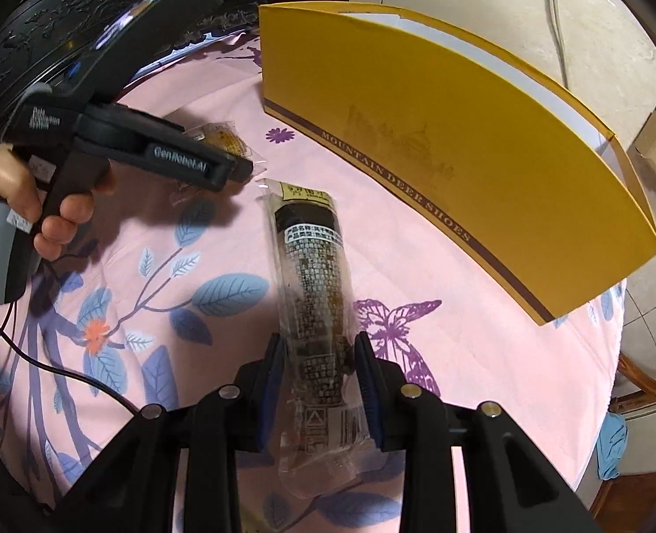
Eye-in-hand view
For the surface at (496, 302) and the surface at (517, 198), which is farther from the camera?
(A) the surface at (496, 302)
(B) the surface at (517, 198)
(A) the surface at (496, 302)
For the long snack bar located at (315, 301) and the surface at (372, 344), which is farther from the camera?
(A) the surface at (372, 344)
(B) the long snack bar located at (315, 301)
(A) the surface at (372, 344)
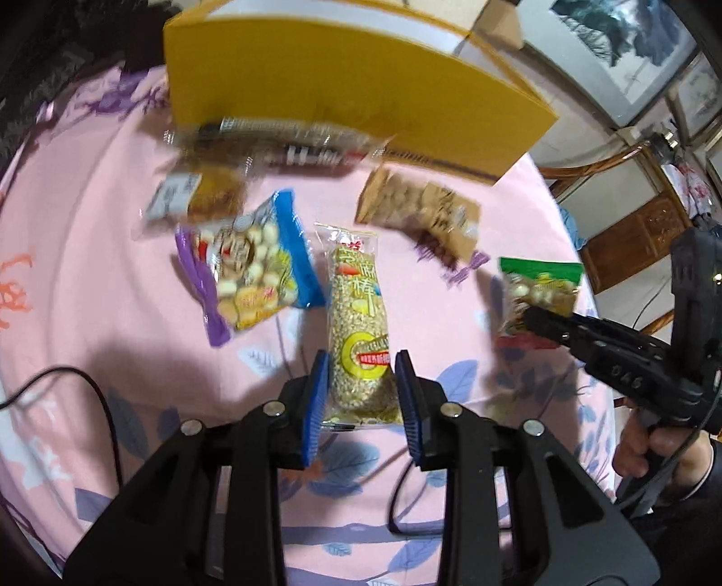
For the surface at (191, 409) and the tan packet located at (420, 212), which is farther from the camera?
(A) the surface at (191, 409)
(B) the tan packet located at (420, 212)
(B) the tan packet located at (420, 212)
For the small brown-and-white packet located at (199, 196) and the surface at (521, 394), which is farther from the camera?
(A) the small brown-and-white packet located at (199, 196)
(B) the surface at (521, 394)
(B) the surface at (521, 394)
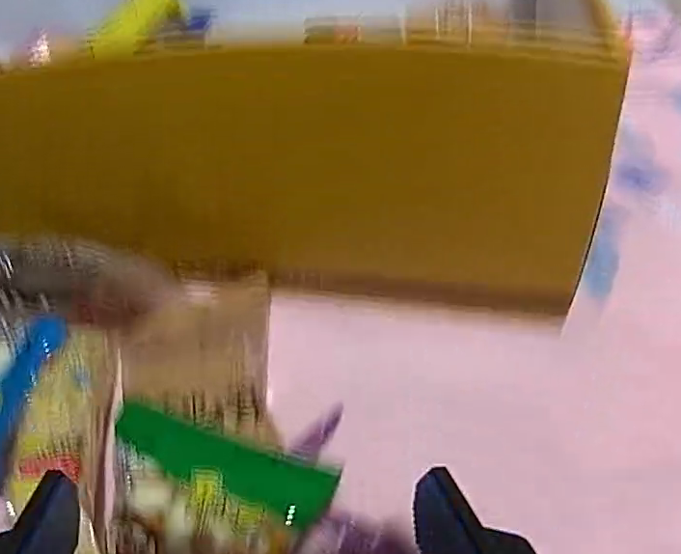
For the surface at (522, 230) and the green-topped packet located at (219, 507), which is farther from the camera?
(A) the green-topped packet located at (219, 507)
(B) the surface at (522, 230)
(B) the surface at (522, 230)
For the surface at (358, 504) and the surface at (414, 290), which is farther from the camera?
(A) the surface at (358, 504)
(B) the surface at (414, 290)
(B) the surface at (414, 290)
